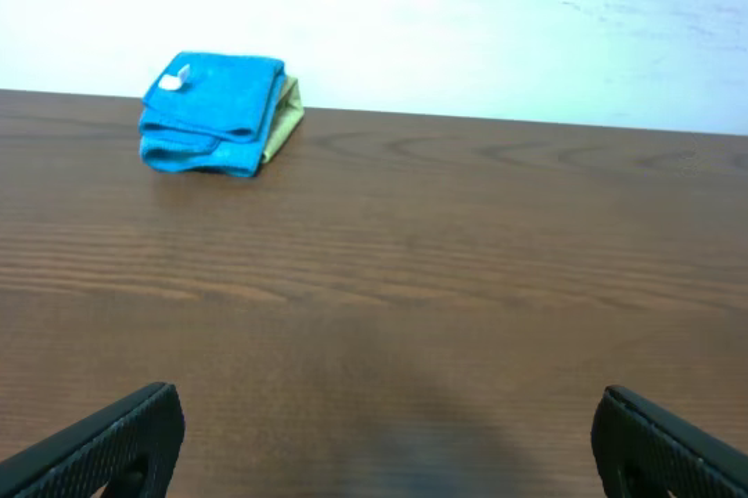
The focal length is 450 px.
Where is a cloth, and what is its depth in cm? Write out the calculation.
Pixel: (207, 119)
Edges: (144, 109), (272, 118)
Apparent size = √((272 - 144)² + (118 - 109)²) = 128 px
True size ≈ 12.0 cm
Depth = focal length · true size / apparent size = 450 · 12.0 / 128 = 42.2 cm
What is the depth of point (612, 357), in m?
0.308
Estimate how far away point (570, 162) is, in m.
0.532
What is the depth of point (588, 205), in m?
0.462
